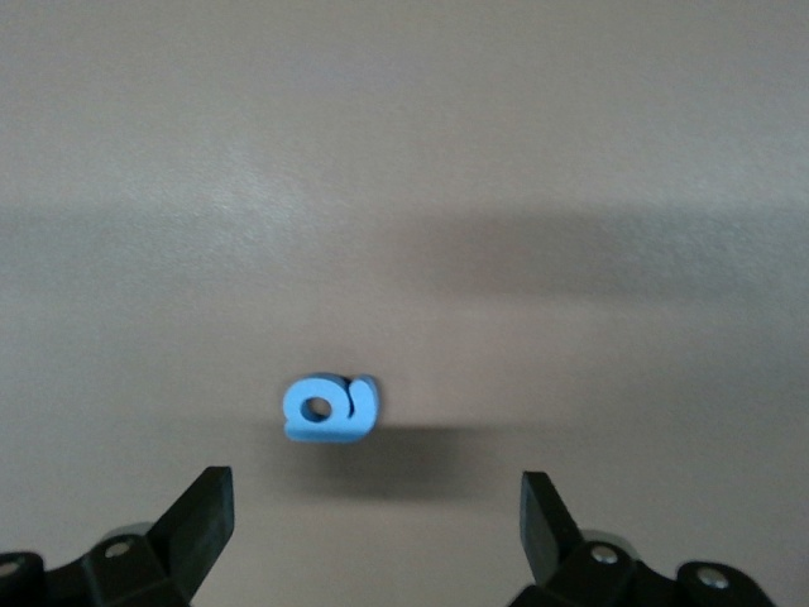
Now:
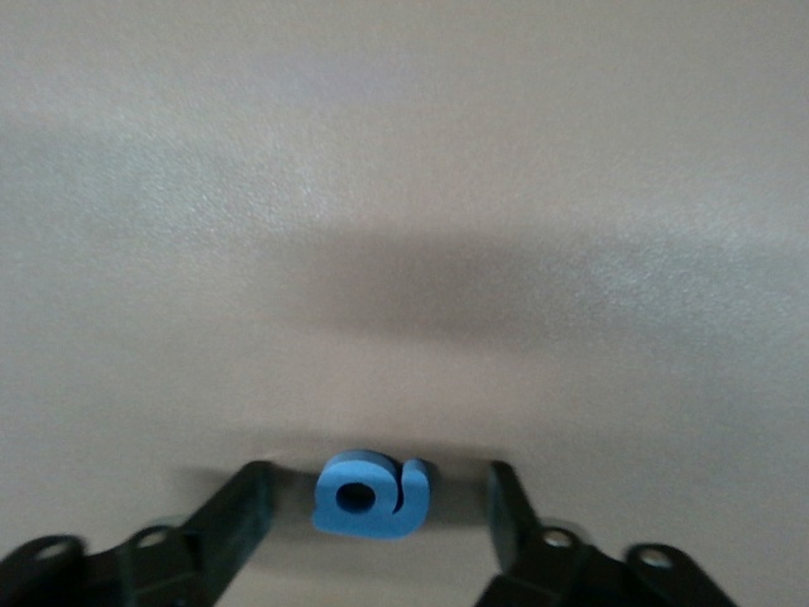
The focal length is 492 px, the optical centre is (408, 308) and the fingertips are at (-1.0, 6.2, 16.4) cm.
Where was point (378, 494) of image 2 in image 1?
[333, 405]
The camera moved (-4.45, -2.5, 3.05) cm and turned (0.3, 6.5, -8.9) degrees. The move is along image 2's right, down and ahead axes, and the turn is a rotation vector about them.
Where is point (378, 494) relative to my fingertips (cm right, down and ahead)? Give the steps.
Same point in image 1: (333, 405)
Lens distortion: small
Without the rotation = (333, 405) rotated by (-0.3, -6.5, 8.9) degrees = (260, 393)
Disparity in x = 260 - 378 = -118 px
Pixels from centre = 260 - 408 = -148 px
Depth = (focal length * move right - pixels from centre * move ahead) / disparity = (492 * (-4.45) - (-148) * 3.05) / (-118) = (-2189.4 - (-451.4)) / (-118) = -1738 / (-118) = 14.7 cm
Right of the camera = (x - centre x) * depth / focal length = (378 - 408) * 14.7 / 492 = -0.9 cm
Down from the camera = (y - centre y) * depth / focal length = (494 - 308) * 14.7 / 492 = 5.6 cm
From the fingertips = (right, down, depth) - fingertips = (-0.9, 5.6, 14.7) - (-1.0, 6.2, 16.4) = (0.1, -0.6, -1.7) cm
Between the fingers? yes
